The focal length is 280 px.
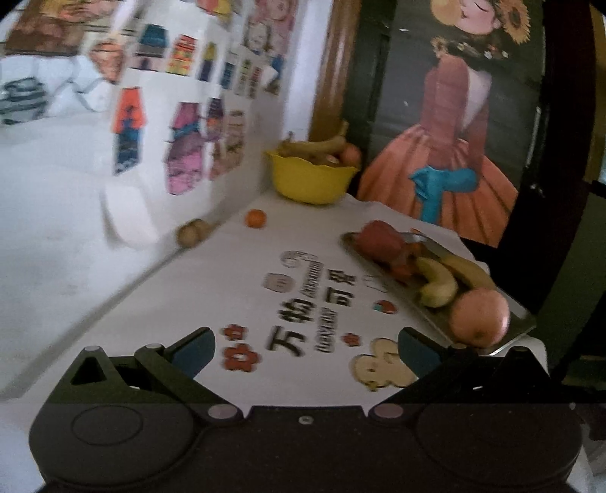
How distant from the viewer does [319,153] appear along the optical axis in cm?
57.8

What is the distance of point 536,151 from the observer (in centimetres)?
74.3

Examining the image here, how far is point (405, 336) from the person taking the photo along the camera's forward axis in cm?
12.6

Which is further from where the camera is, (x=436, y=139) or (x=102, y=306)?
(x=436, y=139)

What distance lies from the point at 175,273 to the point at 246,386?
0.556ft

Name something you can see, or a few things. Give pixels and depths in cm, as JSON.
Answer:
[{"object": "pink apple", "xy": [479, 317], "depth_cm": 23.6}, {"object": "tray", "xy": [525, 326], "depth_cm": 30.1}]

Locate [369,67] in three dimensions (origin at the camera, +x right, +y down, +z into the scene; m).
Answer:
(0.214, -0.645, 0.767)

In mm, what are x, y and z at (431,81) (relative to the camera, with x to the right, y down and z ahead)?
(421, -602, 742)

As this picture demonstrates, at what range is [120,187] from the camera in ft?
0.708

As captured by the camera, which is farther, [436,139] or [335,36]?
[436,139]

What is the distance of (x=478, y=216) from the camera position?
0.908 meters

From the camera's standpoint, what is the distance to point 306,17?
0.552 m

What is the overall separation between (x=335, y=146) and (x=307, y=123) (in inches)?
7.22

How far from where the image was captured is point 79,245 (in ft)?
0.604

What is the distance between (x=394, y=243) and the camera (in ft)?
1.299

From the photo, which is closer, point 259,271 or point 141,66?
point 141,66

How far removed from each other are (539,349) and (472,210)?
77.0cm
